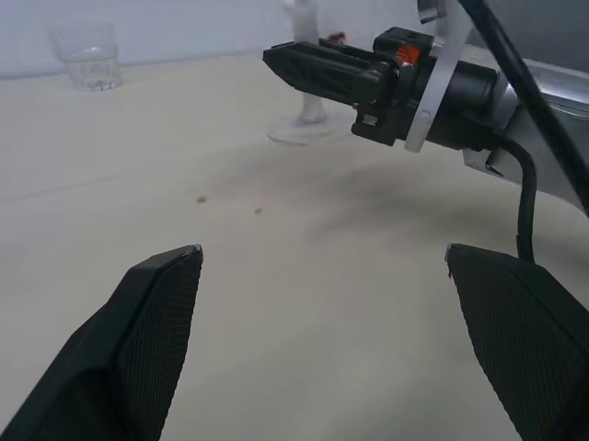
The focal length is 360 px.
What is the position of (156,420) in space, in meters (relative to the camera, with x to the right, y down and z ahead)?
(-0.027, 0.039, 0.071)

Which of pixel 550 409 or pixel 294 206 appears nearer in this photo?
pixel 550 409

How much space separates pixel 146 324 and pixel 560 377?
0.073m

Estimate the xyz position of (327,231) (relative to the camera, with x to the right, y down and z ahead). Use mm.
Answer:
(24, 7, 277)

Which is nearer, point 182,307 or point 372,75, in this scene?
point 182,307

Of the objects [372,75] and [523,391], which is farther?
[372,75]

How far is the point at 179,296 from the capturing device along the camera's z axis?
85 millimetres

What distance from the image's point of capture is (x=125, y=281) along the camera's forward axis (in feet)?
0.241

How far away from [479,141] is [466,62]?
0.044m

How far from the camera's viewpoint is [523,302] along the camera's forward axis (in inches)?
2.79

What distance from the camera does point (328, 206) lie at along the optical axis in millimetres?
303

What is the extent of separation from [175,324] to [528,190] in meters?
0.184

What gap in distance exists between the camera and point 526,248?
0.627 ft

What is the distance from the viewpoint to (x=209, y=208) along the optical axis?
0.298m

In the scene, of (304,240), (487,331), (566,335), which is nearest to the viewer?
(566,335)

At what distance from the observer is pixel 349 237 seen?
0.892ft

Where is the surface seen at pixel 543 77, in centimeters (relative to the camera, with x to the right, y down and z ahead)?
(12.4, -7.3, 18.0)

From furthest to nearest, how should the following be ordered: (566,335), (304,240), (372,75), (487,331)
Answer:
(304,240)
(372,75)
(487,331)
(566,335)

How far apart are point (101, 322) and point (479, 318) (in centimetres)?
8.2

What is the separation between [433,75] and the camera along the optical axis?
0.192m

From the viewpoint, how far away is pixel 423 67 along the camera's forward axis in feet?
0.650

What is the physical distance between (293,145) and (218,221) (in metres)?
0.148
